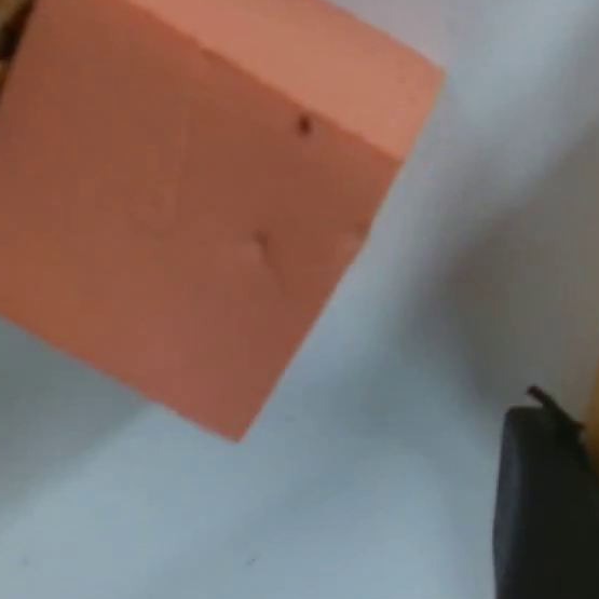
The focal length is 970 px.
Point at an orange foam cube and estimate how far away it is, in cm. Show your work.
Location: (168, 190)
Edges: (10, 72), (353, 257)
Size in pixels = √((353 - 10)² + (257 - 72)²) = 390 px
Physical size ≈ 3.2 cm
Depth = focal length × physical size / size in pixels = 970 × 3.2 / 390 = 8.0 cm
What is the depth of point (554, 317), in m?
0.118
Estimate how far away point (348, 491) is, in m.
0.132
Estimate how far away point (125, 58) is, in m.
0.079
